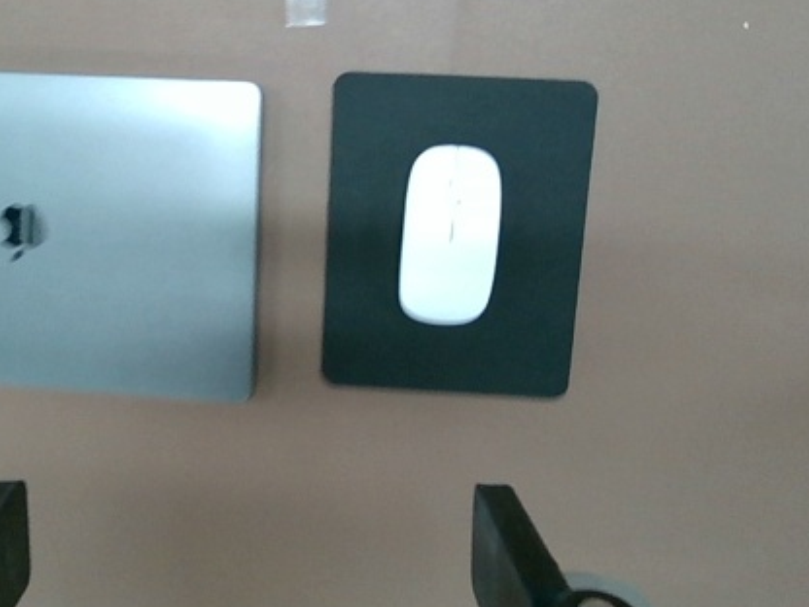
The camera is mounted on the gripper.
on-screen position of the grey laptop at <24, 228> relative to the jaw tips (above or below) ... above
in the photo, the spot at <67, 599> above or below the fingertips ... below
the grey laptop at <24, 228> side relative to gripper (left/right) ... left
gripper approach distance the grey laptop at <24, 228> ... 0.335 metres
